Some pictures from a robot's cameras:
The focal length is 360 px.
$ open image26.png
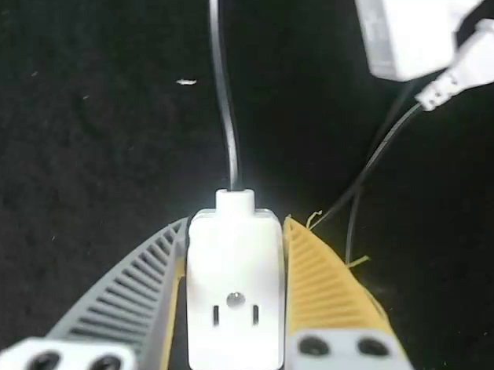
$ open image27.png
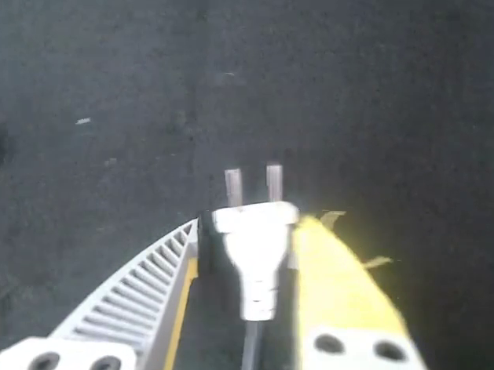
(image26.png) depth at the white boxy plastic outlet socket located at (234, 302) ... 4.6 inches.
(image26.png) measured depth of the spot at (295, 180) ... 6.8 inches.
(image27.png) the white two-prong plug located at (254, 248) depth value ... 4.4 inches.
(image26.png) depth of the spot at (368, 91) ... 6.2 inches.
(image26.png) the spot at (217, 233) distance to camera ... 4.6 inches.
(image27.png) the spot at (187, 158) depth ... 5.0 inches.
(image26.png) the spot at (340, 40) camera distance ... 5.9 inches.
